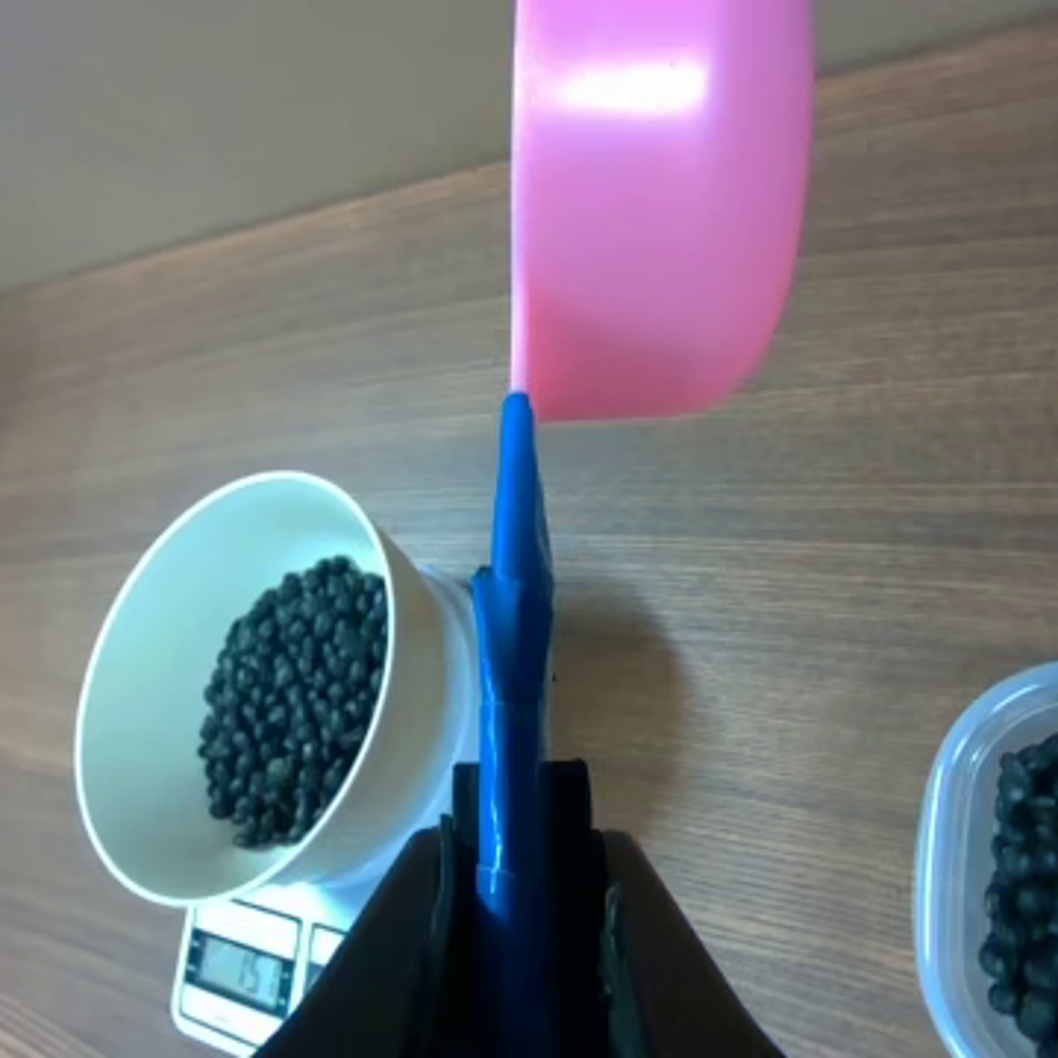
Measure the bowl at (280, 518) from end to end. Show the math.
Physical size ≈ 16.4 cm
Edges: (251, 887), (287, 475)
Apparent size = √((287 − 251)² + (887 − 475)²) = 414 px
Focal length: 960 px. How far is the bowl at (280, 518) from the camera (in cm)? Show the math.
Depth = focal length × physical size ÷ apparent size = 960 × 16.4 ÷ 414 = 38.0 cm
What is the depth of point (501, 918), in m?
0.08
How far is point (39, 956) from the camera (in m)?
0.51
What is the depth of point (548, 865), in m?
0.08
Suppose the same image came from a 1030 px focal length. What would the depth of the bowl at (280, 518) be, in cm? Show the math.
Depth = focal length × physical size ÷ apparent size = 1030 × 16.4 ÷ 414 = 40.8 cm
